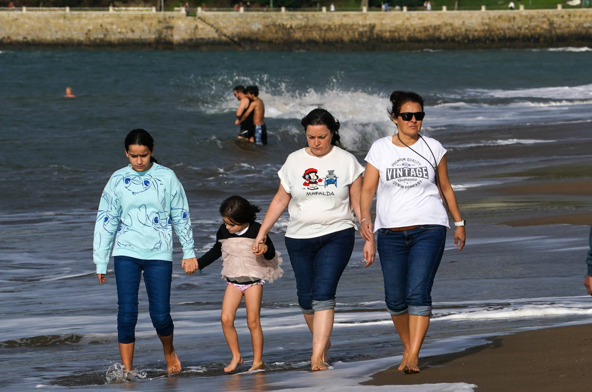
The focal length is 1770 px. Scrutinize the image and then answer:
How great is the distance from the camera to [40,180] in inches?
1253

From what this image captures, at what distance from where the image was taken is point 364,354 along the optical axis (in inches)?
419

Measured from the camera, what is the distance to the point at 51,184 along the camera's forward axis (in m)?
31.1

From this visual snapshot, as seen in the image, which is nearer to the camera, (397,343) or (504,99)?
(397,343)

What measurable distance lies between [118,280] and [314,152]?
1.37 m

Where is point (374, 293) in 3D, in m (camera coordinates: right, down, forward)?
(0.63, 0.78, 14.25)

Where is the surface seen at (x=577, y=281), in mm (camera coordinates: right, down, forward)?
(2129, 647, 13391)

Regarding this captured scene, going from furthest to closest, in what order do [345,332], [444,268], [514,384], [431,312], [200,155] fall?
[200,155] > [444,268] > [345,332] > [431,312] > [514,384]

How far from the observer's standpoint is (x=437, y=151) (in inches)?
390

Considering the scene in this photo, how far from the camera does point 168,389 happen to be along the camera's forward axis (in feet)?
31.1

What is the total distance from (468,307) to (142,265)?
3012 mm

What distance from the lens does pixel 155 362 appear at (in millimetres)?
11273

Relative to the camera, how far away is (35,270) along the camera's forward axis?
17328 mm

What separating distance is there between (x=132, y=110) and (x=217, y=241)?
1899 inches

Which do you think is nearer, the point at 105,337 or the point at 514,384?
the point at 514,384

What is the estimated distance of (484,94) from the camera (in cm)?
7325

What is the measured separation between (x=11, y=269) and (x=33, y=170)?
17.0m

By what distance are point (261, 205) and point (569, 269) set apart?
35.6 ft

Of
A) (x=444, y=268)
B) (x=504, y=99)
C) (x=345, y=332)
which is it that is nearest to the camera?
(x=345, y=332)

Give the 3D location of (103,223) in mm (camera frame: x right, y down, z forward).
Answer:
(-1136, 160, 10469)

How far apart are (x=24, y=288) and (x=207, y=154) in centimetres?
2294

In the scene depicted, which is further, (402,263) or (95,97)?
(95,97)

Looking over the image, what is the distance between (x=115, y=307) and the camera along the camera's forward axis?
1419 cm
